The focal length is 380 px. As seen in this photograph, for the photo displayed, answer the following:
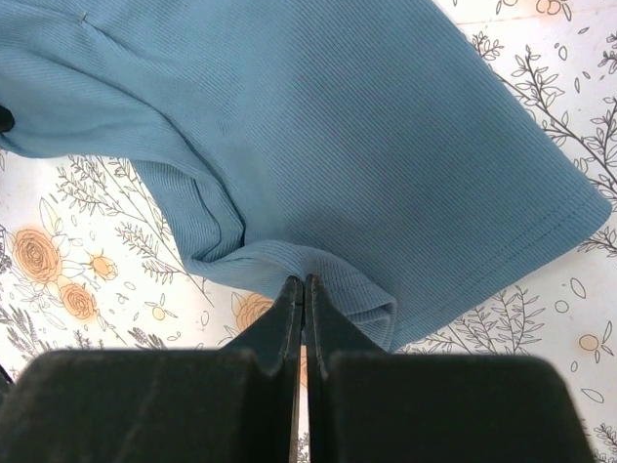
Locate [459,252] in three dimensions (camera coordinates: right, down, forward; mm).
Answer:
(70, 10, 179)

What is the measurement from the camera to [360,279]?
0.178 metres

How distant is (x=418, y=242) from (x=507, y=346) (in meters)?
0.072

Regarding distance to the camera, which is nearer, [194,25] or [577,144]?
[577,144]

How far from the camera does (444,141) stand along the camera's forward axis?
0.168 m

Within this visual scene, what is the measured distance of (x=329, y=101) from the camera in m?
0.172

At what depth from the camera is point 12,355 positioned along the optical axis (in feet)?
0.973

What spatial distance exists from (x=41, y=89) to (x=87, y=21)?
47 millimetres

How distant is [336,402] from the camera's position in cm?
3.3

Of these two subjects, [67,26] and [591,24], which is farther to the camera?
[67,26]

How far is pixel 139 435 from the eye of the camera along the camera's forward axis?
3.0 cm

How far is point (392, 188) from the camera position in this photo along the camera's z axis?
17.8 cm

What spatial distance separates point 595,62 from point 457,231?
0.280 ft

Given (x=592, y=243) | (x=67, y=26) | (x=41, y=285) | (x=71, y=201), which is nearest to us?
(x=592, y=243)

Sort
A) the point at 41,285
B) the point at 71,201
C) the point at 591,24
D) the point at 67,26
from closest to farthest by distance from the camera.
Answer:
the point at 591,24, the point at 67,26, the point at 71,201, the point at 41,285

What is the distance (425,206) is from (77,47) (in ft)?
0.627

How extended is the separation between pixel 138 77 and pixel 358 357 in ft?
0.666

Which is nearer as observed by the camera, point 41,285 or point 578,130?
point 578,130

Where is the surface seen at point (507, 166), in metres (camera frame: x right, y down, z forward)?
(0.085, -0.028, 0.163)

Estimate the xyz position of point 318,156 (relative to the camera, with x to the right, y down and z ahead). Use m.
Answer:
(0.005, -0.035, 0.178)

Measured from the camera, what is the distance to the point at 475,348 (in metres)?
0.197

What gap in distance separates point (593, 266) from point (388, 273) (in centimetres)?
9.2

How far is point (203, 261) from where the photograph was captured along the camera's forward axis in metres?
0.207
